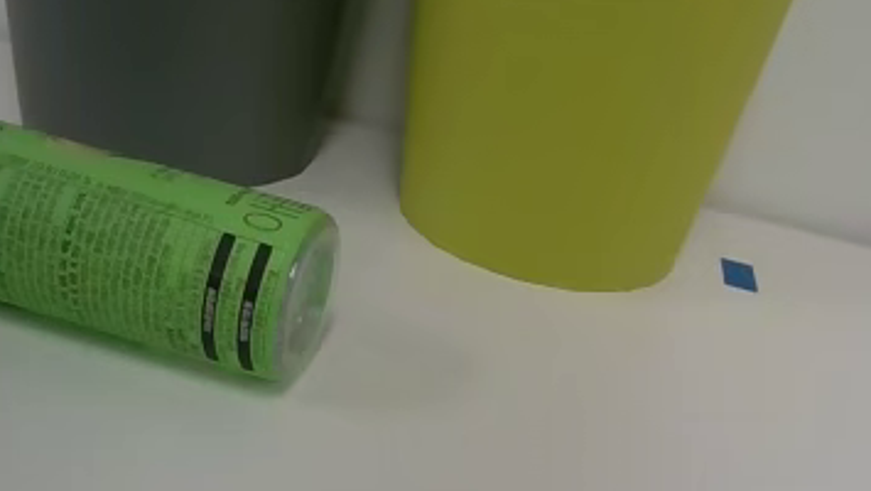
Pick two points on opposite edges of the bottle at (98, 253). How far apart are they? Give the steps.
Actual size: about 6.0 cm
Opposite edges: (79, 325), (123, 159)
Size in the image = sqrt((123 - 79)^2 + (325 - 159)^2) = 172 px
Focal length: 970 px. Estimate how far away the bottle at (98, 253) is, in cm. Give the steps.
Distance from the camera = focal length * actual size / size in the image = 970 * 6.0 / 172 = 33.8 cm
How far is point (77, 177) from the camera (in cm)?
32.5
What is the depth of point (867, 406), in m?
0.435
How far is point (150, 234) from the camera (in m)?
0.318
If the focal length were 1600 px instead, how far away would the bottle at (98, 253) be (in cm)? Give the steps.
Distance from the camera = focal length * actual size / size in the image = 1600 * 6.0 / 172 = 55.8 cm
